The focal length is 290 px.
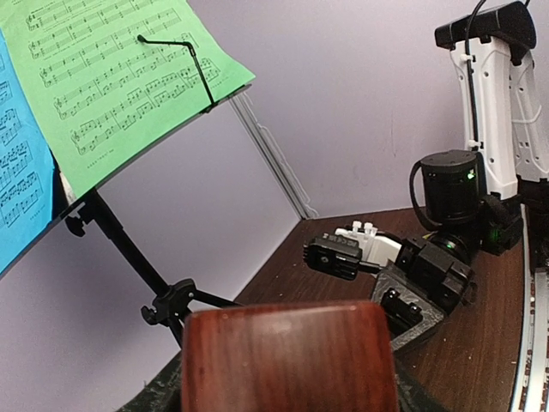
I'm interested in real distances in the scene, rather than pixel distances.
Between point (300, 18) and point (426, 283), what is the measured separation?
71.6 centimetres

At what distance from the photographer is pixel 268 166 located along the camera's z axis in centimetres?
99.7

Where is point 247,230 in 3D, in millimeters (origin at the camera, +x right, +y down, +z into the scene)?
(-107, 48, 895)

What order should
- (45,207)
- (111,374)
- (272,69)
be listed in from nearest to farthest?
(45,207), (111,374), (272,69)

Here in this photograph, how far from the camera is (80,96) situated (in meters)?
0.22

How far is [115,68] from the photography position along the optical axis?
23.4cm

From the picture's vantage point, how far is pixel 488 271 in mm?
421

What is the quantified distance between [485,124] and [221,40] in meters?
0.84

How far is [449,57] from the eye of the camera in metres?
0.50

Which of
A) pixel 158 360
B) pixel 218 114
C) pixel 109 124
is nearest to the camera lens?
pixel 109 124

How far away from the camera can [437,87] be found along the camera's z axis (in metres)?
0.56

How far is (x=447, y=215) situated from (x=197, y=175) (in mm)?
703

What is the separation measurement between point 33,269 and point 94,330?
0.21 metres

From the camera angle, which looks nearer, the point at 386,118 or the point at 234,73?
the point at 234,73

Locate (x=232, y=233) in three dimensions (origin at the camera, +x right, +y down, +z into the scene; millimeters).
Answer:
(-150, 54, 859)

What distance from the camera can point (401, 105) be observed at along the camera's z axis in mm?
642

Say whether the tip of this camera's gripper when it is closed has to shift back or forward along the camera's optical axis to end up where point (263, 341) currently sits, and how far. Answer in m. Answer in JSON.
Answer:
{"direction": "back", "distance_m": 0.045}

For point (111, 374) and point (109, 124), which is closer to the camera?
point (109, 124)

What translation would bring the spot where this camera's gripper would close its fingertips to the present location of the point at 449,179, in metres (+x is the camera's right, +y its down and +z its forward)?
(0.146, -0.084, 0.131)

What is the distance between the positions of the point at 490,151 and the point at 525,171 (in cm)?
16.8

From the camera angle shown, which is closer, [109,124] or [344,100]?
[109,124]

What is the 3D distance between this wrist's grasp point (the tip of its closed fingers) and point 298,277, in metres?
0.66

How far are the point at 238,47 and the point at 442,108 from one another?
2.045ft

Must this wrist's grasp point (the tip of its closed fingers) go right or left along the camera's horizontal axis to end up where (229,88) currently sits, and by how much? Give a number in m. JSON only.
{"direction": "left", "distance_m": 0.053}

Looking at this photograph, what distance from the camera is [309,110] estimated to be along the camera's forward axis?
2.655 ft

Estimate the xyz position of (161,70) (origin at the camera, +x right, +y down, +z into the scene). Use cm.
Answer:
(-12.3, -14.8, 25.4)

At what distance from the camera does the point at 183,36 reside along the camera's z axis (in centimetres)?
26.5
